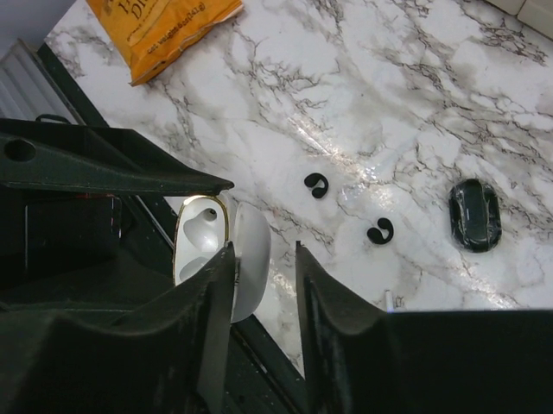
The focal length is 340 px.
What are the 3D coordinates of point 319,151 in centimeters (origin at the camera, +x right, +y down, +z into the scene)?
(4.4, -6.2, 36.9)

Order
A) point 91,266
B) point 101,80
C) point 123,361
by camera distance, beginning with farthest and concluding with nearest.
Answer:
point 101,80
point 91,266
point 123,361

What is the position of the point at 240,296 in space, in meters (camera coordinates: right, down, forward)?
(-0.016, 0.037, 0.145)

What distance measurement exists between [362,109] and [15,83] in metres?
0.537

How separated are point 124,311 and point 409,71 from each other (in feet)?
1.132

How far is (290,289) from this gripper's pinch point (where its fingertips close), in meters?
0.220

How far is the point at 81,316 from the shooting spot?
0.146m

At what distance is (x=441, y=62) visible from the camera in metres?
0.343

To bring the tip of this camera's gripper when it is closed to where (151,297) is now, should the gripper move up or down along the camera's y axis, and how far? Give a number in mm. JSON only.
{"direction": "down", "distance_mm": 22}

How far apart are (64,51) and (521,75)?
597 mm

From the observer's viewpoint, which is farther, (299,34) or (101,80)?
(101,80)

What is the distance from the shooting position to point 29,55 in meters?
0.529

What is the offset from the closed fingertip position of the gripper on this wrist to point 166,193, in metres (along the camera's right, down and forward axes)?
(-0.042, -0.026, -0.006)

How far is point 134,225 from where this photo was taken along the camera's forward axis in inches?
16.81

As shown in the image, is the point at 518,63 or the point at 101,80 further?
the point at 101,80

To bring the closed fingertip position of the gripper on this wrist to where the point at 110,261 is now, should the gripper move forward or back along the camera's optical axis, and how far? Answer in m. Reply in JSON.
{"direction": "forward", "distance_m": 0.049}

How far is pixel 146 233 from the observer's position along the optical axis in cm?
42.1

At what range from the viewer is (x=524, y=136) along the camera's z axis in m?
0.312

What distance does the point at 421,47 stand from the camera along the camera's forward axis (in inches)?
13.83

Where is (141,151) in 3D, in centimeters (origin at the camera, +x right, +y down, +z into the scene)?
(-7.0, -2.9, 17.3)

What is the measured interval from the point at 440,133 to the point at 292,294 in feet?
0.727

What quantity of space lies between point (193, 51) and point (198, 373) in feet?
1.460

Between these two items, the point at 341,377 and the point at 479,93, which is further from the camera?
the point at 479,93

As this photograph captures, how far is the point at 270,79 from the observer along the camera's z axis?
1.305 feet

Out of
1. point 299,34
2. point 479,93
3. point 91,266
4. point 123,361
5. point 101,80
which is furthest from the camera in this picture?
point 101,80

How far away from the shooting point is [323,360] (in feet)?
0.162

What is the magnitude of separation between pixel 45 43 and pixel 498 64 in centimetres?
63.0
